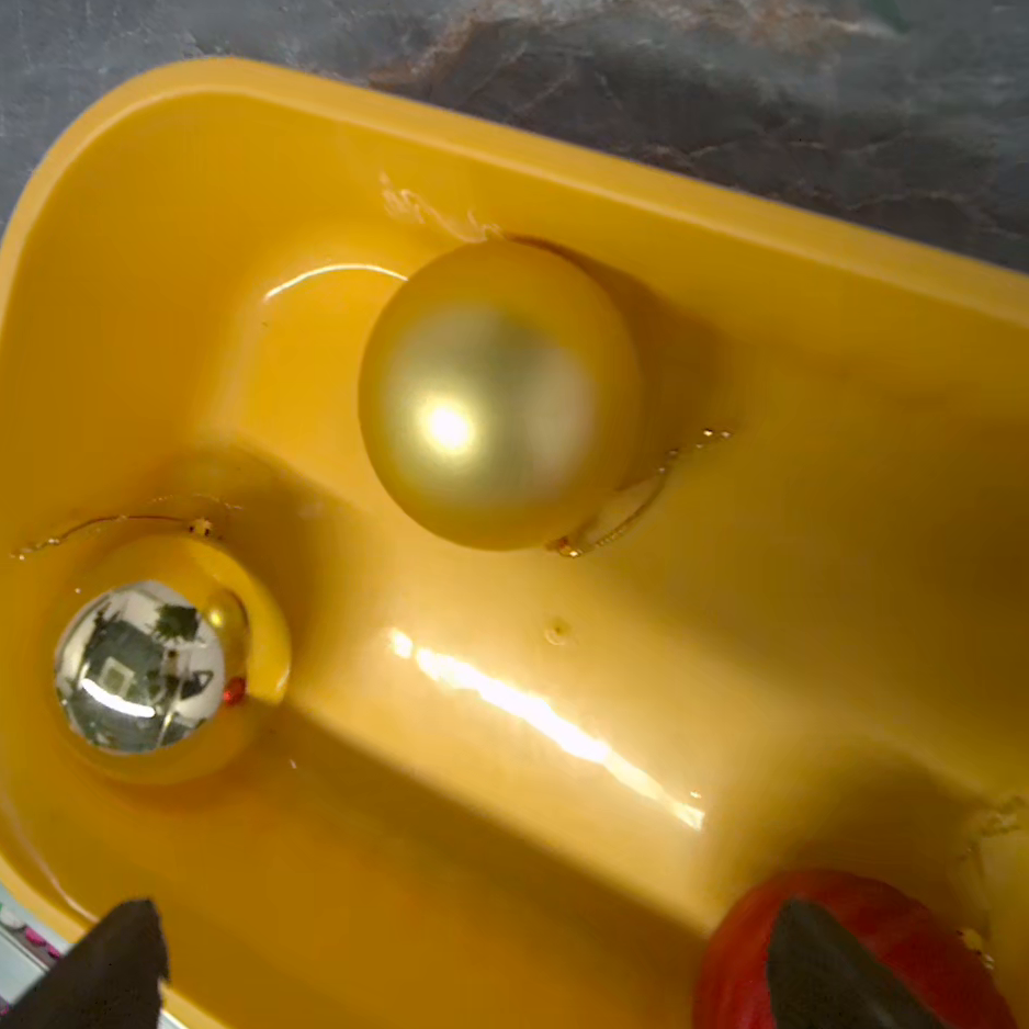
How wide is the shiny gold ornament @ (x=154, y=665), so I know how far to open the claw? -> 50 millimetres
Could you tell me how far apart the ribbed red ornament @ (x=741, y=1013) and the shiny gold ornament @ (x=154, y=665) really are? -> 140 millimetres
Where along the depth axis is the matte gold ornament @ (x=501, y=393), counting from the camera? -> 136 millimetres
Does a 28 millimetres opening suffice to grasp the matte gold ornament @ (x=501, y=393) across its width? (Y/N) -> N
Estimate how far the matte gold ornament @ (x=501, y=393) lies from the yellow tray @ (x=883, y=632) in the physical scene. -> 99 millimetres
